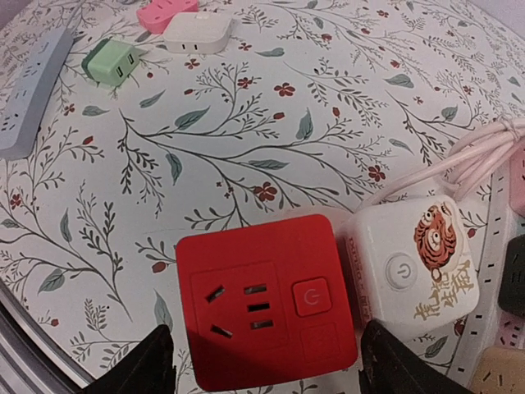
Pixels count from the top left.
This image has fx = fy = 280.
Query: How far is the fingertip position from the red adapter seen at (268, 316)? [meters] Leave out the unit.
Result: 0.016
